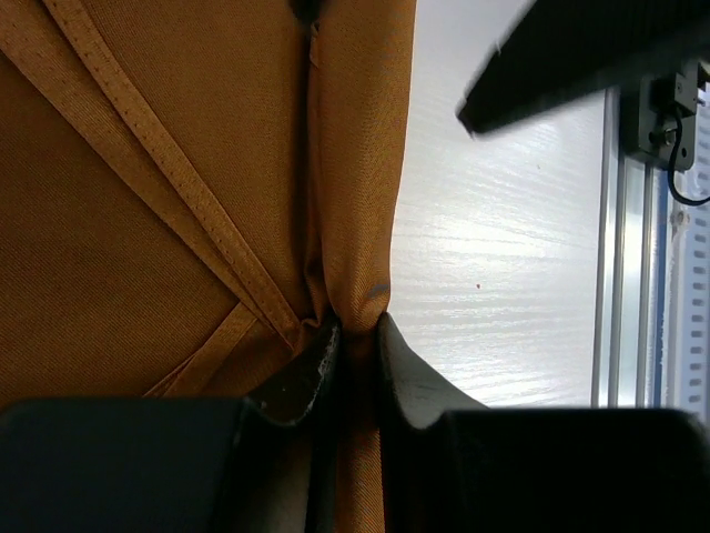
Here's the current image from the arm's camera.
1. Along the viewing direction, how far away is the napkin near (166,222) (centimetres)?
12.3 cm
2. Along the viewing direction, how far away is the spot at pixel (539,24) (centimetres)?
8.1 cm
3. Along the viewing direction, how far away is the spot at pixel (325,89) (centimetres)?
13.7 cm
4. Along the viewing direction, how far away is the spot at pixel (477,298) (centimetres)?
19.2 cm
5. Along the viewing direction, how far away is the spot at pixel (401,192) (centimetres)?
17.0 cm
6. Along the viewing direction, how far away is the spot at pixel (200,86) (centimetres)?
12.7 cm
